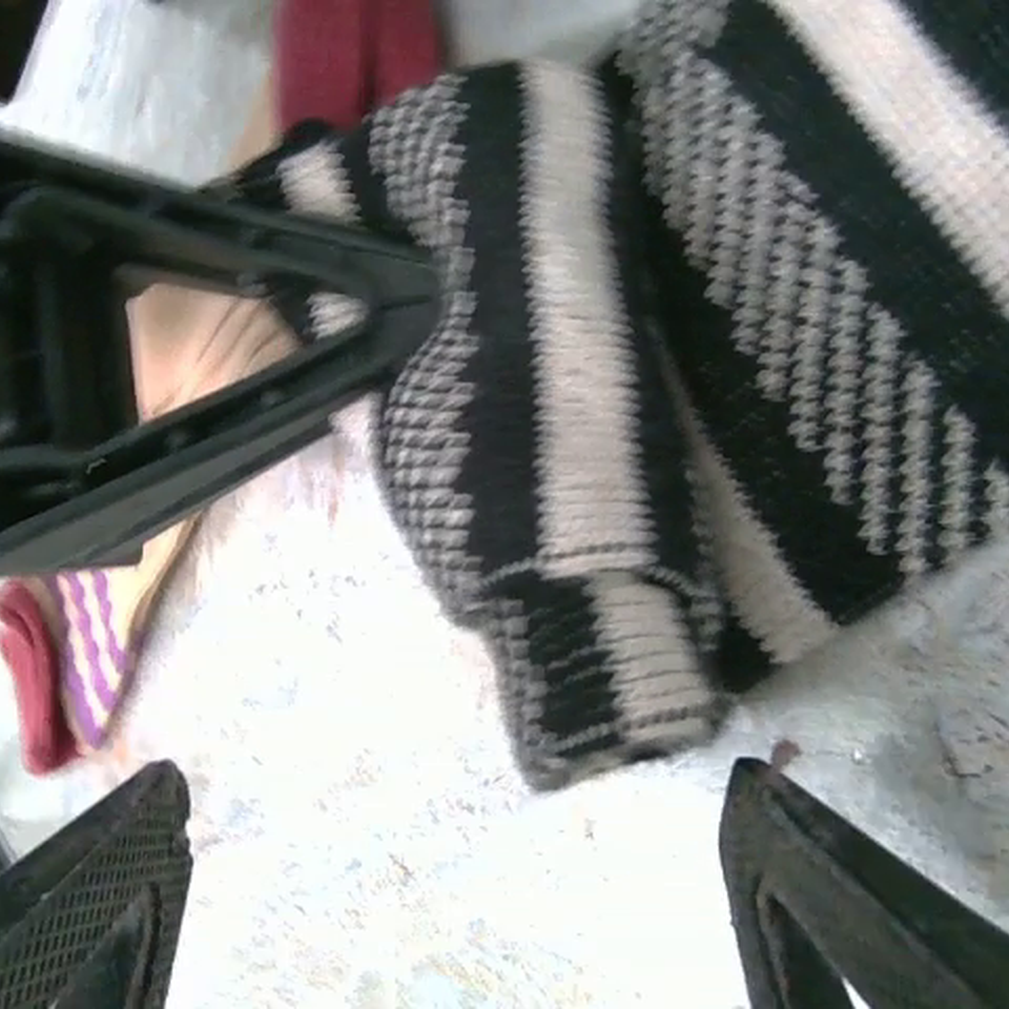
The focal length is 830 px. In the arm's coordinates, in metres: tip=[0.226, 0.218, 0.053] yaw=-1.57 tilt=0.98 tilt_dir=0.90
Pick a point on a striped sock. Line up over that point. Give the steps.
Striped sock: pixel (701, 358)
Going straight down, the gripper lands at: (684, 752)
Error right in the picture ≈ 0.010 m
Error up in the picture ≈ 0.057 m
Picture right, in the arm's axes = (cos(yaw), sin(yaw)) = (cos(-1.57), sin(-1.57)) = (0.001, -1.000)
Picture up, in the arm's axes = (-sin(yaw), cos(yaw)) = (1.000, 0.001)
Move = error right · picture right + error up · picture up = 0.010 · (0.001, -1.000) + 0.057 · (1.000, 0.001) = (0.057, -0.010) m
Target = tip + move = (0.226, 0.218) + (0.057, -0.010) = (0.283, 0.208) m
Length of the move = √(0.057² + (-0.010)²) = 0.058 m
Lined up before the move (within 0.02 m)? 0.058 ≥ 0.02, so no
